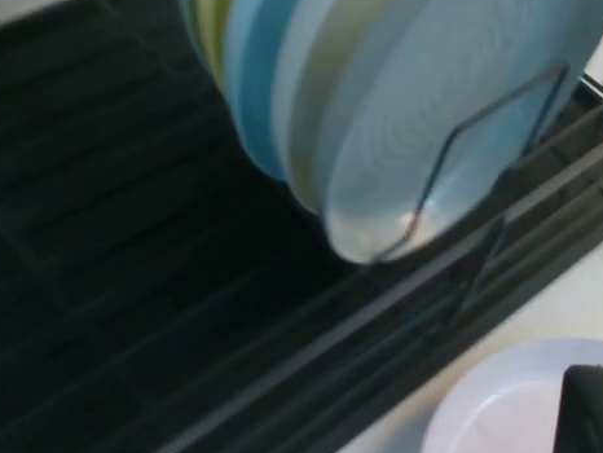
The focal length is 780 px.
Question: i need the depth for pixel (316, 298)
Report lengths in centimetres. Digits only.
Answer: 37.4

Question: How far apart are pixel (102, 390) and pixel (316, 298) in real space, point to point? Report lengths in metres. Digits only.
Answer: 0.105

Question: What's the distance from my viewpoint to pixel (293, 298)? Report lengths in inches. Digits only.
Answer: 14.7

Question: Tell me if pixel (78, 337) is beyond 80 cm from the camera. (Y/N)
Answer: N

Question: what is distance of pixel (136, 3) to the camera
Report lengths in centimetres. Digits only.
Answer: 49.2

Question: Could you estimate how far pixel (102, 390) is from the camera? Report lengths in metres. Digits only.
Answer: 0.340

